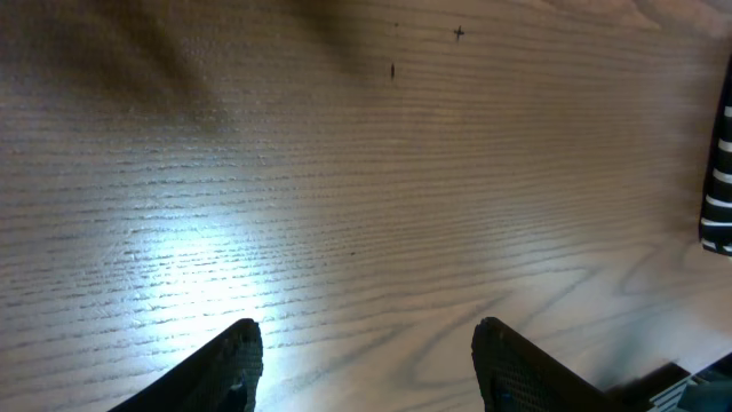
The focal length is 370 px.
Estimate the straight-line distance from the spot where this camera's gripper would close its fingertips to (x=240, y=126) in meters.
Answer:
0.093

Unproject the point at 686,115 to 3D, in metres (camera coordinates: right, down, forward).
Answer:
(0.251, -0.072, 0.290)

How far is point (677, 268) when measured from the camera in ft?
1.282

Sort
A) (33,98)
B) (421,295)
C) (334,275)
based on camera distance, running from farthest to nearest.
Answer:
(421,295)
(334,275)
(33,98)

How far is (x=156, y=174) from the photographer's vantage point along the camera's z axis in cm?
13.5

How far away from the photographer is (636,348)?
419 millimetres

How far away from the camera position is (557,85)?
0.698 feet

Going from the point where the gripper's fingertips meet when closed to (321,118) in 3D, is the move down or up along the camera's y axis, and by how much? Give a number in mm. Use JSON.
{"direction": "up", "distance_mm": 71}

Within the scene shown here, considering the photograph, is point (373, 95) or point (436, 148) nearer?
point (373, 95)

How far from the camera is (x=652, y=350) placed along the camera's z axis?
44.4cm

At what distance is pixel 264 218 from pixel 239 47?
68mm

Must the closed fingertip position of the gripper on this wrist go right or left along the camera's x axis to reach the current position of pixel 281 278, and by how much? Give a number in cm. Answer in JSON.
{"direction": "left", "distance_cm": 4.0}

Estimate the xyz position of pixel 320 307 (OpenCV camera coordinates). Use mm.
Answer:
(-25, 52, 191)

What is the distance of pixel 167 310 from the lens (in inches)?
6.08

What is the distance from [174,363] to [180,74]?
123mm

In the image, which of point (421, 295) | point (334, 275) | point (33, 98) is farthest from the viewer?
point (421, 295)

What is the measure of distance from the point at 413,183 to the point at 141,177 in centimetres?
11.9

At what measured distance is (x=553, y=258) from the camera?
0.896 feet

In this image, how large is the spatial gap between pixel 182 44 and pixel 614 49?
23.9 cm

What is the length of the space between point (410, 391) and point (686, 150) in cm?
30.2

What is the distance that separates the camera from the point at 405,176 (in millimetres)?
186

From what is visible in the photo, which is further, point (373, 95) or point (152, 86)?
point (373, 95)

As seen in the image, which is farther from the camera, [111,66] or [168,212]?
[168,212]

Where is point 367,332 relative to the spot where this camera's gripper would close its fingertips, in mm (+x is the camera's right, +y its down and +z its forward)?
(0, 38, 118)

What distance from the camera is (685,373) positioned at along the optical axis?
491mm

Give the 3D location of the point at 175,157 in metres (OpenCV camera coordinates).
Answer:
(-0.071, -0.018, 0.136)

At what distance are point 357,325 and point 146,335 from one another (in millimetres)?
102
